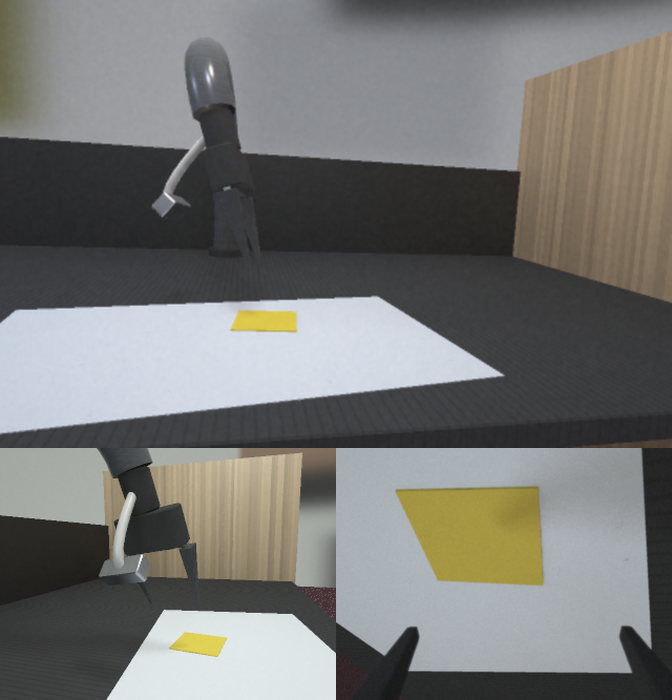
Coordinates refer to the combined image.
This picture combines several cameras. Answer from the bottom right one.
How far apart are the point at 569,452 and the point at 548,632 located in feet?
0.612

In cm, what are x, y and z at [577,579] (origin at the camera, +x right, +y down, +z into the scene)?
(5.5, 0.4, 22.2)

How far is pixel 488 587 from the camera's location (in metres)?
0.248

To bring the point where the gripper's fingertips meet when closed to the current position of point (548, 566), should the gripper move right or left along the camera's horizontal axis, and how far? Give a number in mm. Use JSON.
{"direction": "right", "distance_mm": 26}

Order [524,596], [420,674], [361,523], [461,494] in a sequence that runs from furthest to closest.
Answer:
[420,674] → [524,596] → [361,523] → [461,494]

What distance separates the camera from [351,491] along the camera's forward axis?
191 millimetres

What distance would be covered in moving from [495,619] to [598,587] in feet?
0.350

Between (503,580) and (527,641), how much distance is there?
105 millimetres

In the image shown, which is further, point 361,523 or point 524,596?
point 524,596

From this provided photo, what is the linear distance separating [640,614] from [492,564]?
0.425 feet

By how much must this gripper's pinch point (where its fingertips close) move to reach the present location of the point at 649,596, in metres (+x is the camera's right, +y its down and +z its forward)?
(0.104, -0.009, 0.094)

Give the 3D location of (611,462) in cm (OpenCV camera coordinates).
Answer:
(5.4, -5.6, 14.9)

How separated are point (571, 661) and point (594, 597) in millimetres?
123

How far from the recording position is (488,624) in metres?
0.298

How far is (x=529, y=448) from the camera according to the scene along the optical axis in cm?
15.0

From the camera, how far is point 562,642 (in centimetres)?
30.1

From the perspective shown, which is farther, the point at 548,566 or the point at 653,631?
the point at 653,631

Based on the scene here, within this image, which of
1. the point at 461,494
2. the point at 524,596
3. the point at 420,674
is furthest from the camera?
the point at 420,674

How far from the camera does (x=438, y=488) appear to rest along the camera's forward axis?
0.178 m

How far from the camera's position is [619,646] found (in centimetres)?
28.9

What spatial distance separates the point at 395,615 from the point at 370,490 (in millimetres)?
164

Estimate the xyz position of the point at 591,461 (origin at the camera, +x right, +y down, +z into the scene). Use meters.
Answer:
(0.044, -0.057, 0.150)

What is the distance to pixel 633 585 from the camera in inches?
8.56

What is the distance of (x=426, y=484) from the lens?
6.99 inches

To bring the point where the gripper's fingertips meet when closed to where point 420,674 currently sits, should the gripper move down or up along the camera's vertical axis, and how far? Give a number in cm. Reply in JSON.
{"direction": "down", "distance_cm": 12.9}

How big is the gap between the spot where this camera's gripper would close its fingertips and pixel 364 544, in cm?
16.1
